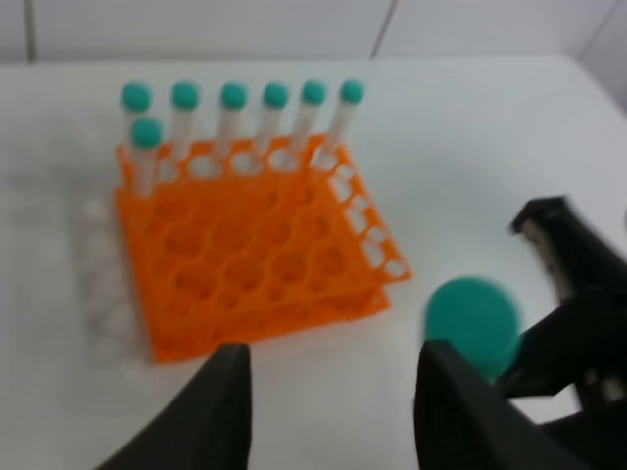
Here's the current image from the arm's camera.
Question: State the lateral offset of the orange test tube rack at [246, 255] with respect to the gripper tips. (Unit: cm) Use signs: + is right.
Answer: -5.6

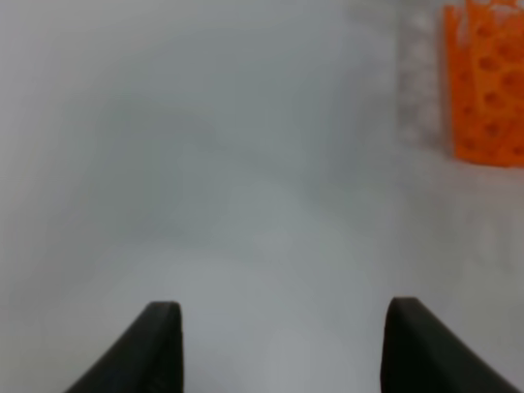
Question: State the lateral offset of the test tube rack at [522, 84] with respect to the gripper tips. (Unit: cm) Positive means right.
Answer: 17.4

